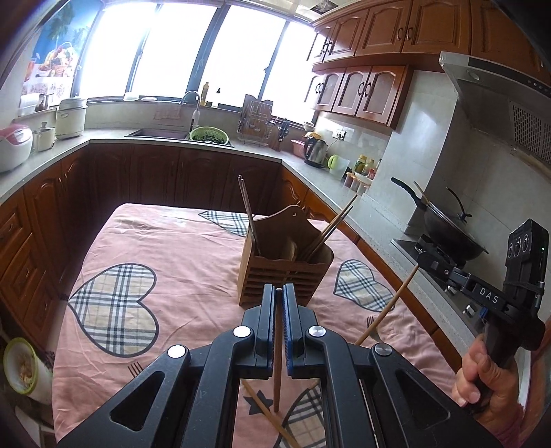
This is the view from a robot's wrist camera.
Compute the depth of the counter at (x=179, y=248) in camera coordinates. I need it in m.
0.478
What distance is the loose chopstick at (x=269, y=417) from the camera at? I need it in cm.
22.7
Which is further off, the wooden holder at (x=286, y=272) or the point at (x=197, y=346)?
wooden holder at (x=286, y=272)
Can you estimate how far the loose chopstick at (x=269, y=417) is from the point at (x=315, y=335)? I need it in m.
0.276
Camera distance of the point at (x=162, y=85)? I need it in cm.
166.7
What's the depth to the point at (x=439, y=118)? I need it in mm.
714
